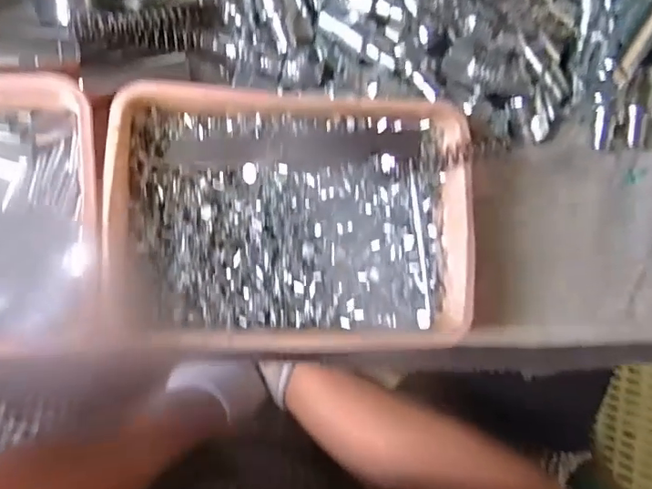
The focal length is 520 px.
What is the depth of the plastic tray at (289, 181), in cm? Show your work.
Opposite edges: (101, 218), (472, 218)
Physical size ≈ 21.2 cm
Size in the image = 472 - 101 = 371 px
Depth = focal length × physical size / size in the image = 520 × 21.2 / 371 = 29.7 cm
